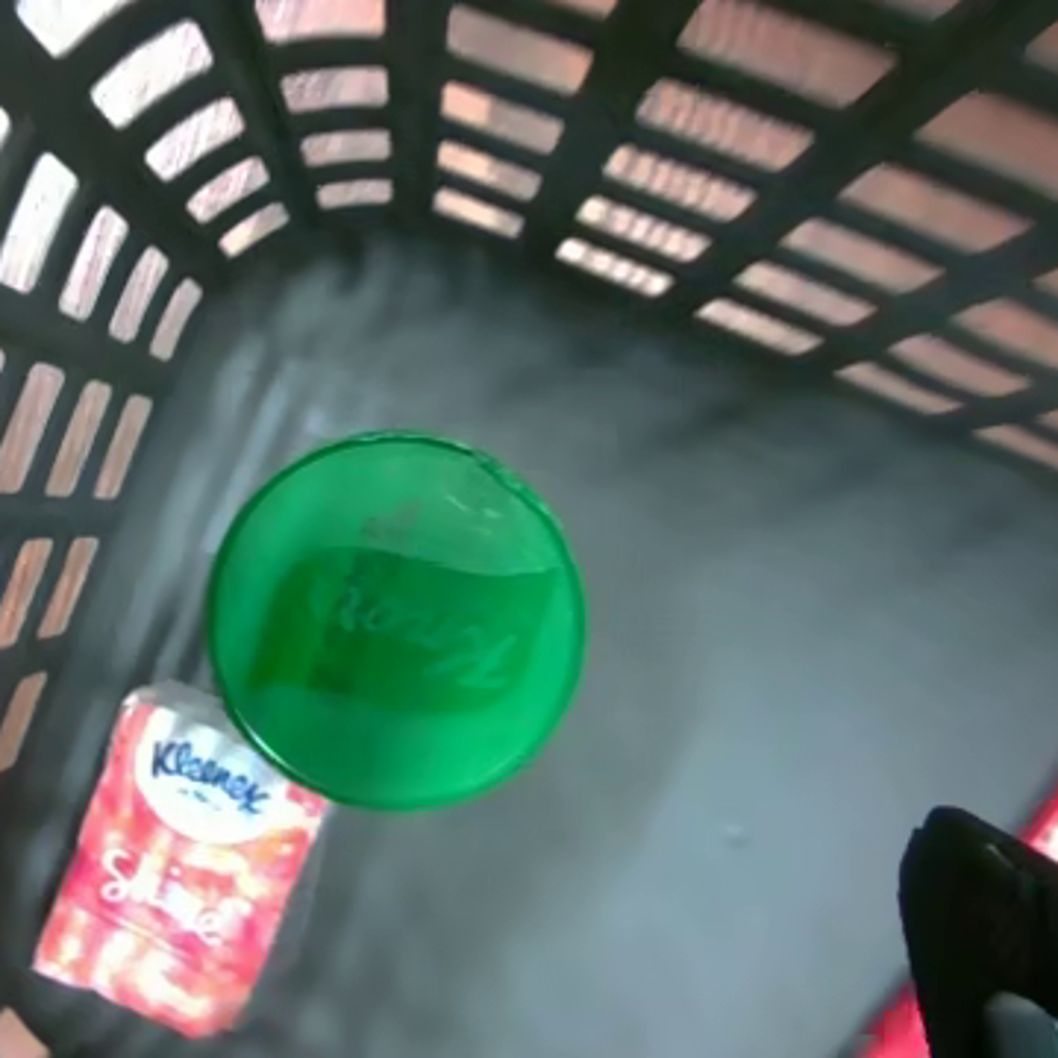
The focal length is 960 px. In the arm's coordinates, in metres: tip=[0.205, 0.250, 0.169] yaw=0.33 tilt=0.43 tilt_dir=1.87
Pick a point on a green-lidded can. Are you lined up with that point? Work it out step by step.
Green-lidded can: at (398, 592)
Going straight down, the gripper lands at: (406, 723)
Error right in the picture ≈ -0.002 m
Error up in the picture ≈ 0.022 m
Picture right, in the arm's axes = (cos(yaw), sin(yaw)) = (cos(0.33), sin(0.33)) = (0.946, 0.324)
Picture up, in the arm's axes = (-sin(yaw), cos(yaw)) = (-0.324, 0.946)
Move = error right · picture right + error up · picture up = -0.002 · (0.946, 0.324) + 0.022 · (-0.324, 0.946) = (-0.009, 0.020) m
Goal = tip + move = (0.205, 0.250) + (-0.009, 0.020) = (0.196, 0.270) m
Length of the move = √((-0.009)² + 0.020²) = 0.022 m
Lined up (within 0.02 m)? 0.022 ≥ 0.02, so no
